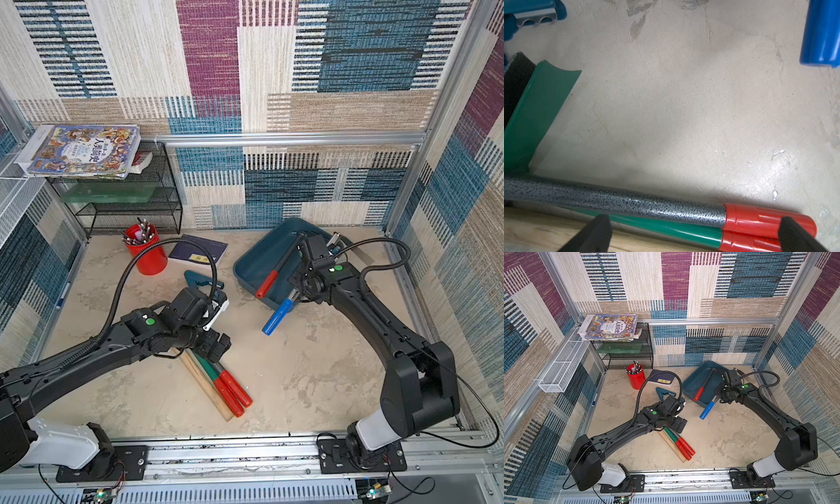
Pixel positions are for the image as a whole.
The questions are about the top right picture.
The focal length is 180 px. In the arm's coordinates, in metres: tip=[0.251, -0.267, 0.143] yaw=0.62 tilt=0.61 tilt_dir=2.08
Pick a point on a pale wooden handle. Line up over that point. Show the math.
Pale wooden handle: at (641, 248)
Where the gripper would land: (689, 180)
Offset right in the picture ≈ -0.051 m
Offset up in the picture ≈ -0.061 m
Picture right, in the arm's axes = (cos(yaw), sin(yaw)) = (cos(0.62), sin(0.62)) = (0.814, 0.581)
Picture up, in the arm's axes = (-sin(yaw), cos(yaw)) = (-0.581, 0.814)
Move = offset right × picture right + offset up × picture up = -0.051 × (0.814, 0.581) + (-0.061) × (-0.581, 0.814) = (-0.006, -0.079) m
New position = tip + move = (0.251, -0.267) + (-0.006, -0.079) = (0.245, -0.346) m
Length of the move = √((-0.006)² + (-0.079)²) = 0.079 m
Lined up before the move (within 0.02 m)? 0.079 ≥ 0.02, so no
